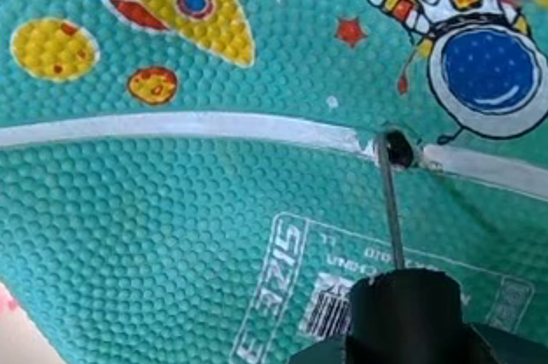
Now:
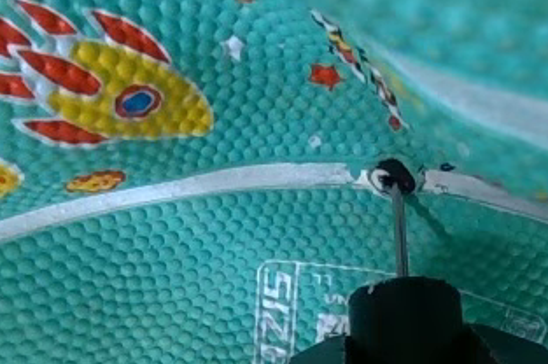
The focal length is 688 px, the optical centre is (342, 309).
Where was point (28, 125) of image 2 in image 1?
[112, 1]
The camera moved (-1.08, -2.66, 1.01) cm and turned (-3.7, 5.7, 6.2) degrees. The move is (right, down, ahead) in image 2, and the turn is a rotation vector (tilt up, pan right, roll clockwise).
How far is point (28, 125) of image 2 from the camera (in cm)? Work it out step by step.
Same point in image 1: (112, 1)
Lens distortion: small
Corrected for the turn = (112, 1) rotated by (3.7, -5.7, -6.2) degrees = (-13, -36)
Shift in y = -36 - 125 = -161 px
Pixels from centre = -36 - 309 = -345 px
Depth = (focal length * move down - pixels from centre * move ahead) / shift = (688 * (-2.66) - (-345) * 1.01) / (-161) = (-1830.08 - (-348.45)) / (-161) = -1481.63 / (-161) = 9.2 cm
